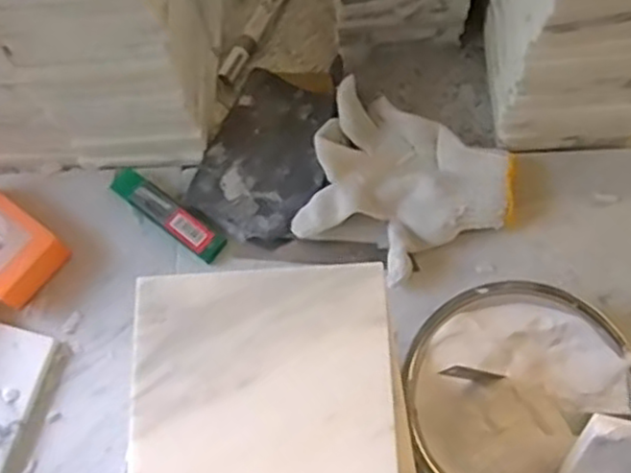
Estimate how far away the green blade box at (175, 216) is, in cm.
54.0
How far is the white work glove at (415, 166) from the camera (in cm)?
52.3
